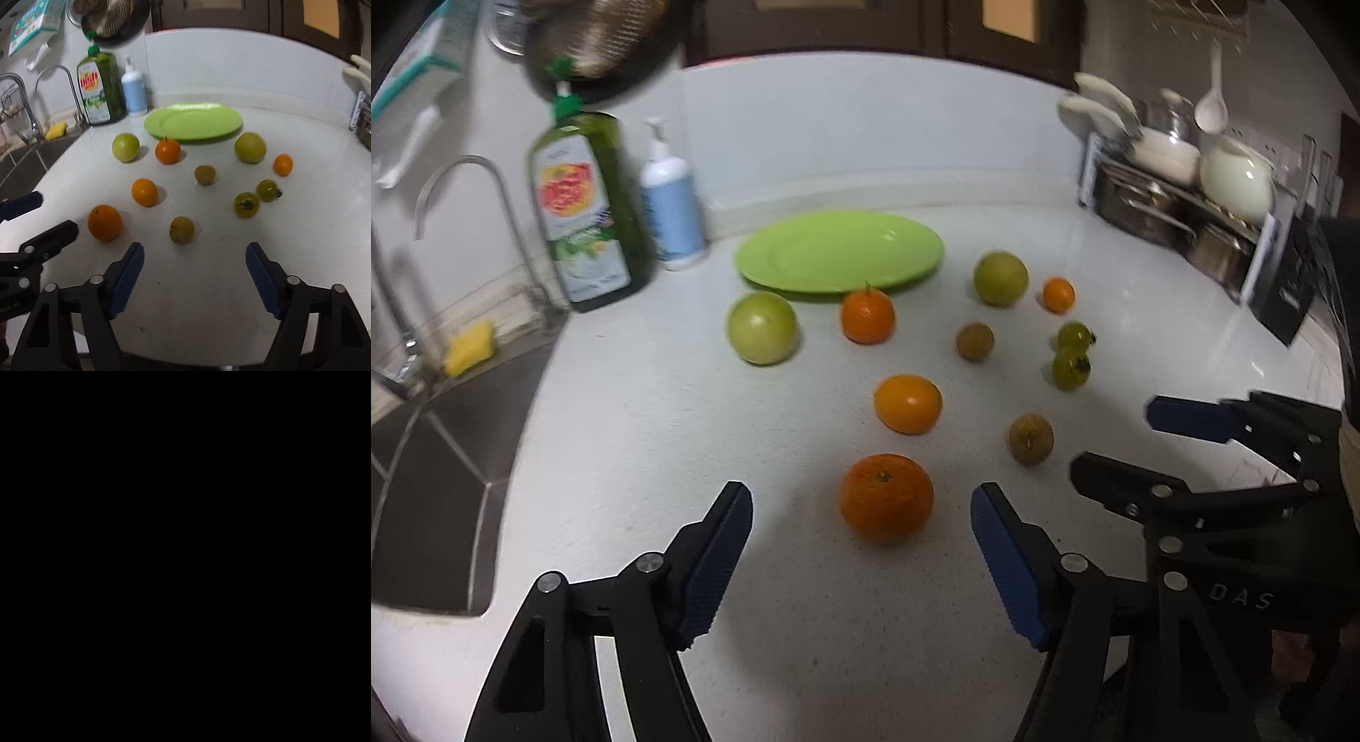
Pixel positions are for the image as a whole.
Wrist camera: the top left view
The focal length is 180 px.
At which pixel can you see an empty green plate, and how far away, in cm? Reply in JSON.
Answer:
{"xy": [193, 120], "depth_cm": 39.6}

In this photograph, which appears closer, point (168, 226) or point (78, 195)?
point (168, 226)

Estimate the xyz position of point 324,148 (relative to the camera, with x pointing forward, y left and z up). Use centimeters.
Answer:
(30.8, -31.6, 9.2)

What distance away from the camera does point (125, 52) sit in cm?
40.1

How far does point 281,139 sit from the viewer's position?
330 mm

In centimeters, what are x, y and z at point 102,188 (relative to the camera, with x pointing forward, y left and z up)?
(25.3, 12.8, -0.3)

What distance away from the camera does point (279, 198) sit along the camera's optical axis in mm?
212

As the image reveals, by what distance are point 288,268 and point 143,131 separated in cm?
38.0

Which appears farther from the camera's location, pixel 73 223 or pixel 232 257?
pixel 232 257

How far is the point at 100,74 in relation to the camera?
34.8cm

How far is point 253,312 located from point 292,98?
1.867ft

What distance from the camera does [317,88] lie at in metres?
0.380

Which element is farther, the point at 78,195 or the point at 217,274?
the point at 78,195

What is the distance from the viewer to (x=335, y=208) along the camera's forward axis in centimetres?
18.8

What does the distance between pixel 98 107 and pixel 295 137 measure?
508mm

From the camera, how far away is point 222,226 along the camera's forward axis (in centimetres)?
18.9

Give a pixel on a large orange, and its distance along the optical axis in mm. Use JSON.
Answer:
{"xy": [105, 222], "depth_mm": 169}

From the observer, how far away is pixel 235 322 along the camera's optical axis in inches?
4.44

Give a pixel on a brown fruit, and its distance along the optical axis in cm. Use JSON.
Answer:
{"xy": [181, 230], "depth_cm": 16.5}

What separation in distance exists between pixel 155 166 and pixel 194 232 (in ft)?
0.451
